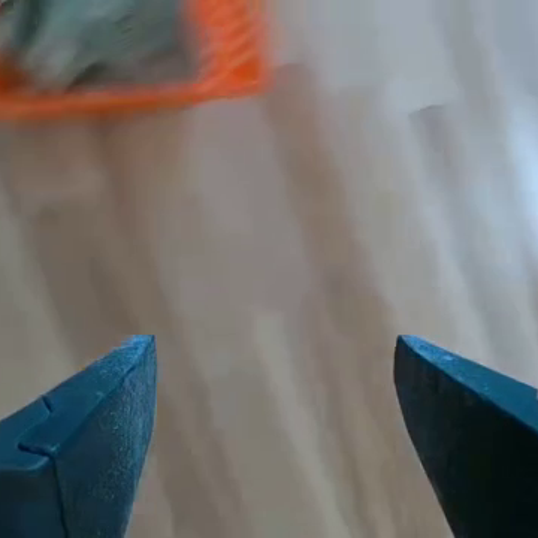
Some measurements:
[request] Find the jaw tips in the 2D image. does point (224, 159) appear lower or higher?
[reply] Higher
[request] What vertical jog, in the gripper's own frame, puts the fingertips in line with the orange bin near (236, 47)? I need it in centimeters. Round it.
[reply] 7 cm up
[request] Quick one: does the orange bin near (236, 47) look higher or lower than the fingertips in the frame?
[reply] Higher
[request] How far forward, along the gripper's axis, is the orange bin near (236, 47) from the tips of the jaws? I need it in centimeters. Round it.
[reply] ~13 cm
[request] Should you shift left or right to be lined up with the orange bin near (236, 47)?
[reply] Left
